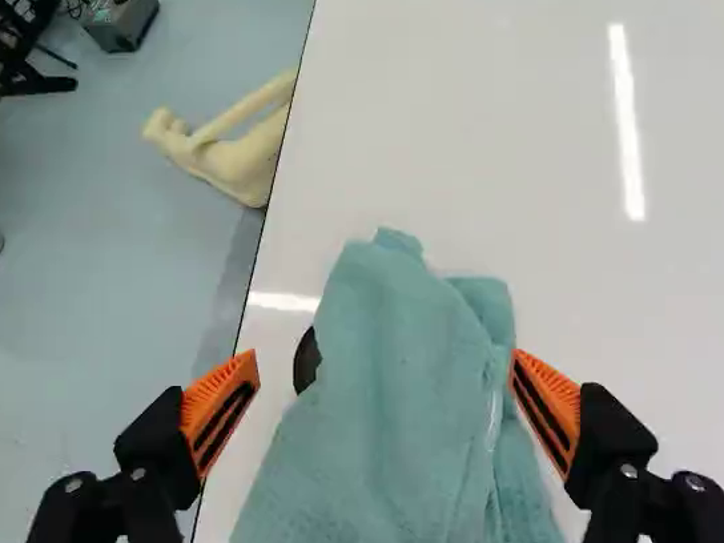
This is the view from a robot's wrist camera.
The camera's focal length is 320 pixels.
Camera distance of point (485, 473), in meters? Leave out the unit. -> 0.162
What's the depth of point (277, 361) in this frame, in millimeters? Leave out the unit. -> 233
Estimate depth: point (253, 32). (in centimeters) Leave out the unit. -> 161.7
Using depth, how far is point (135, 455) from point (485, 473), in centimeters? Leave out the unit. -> 15.9
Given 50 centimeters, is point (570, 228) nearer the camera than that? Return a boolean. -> true
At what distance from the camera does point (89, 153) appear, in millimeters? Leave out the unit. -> 1556
